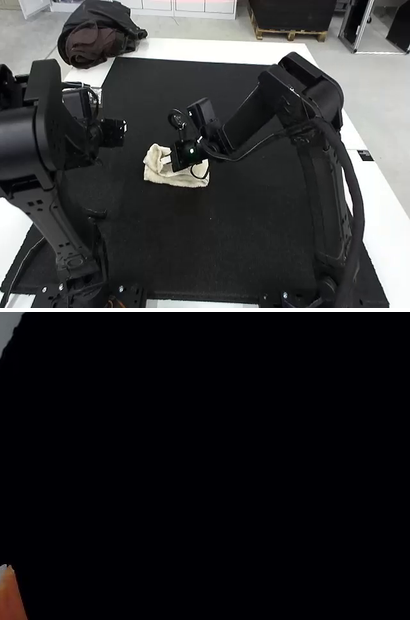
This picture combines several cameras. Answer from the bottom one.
The camera is separated from the surface at (9, 342) by 16.3in.
Looking through the camera, the surface at (1, 320) is about 18.6in away.
The actual distance between the surface at (9, 342) and the surface at (8, 313) is close to 3.4in.
The surface at (11, 331) sits 17.9in from the camera.
The estimated distance from the surface at (11, 331) to the surface at (1, 320) is 1.2in.
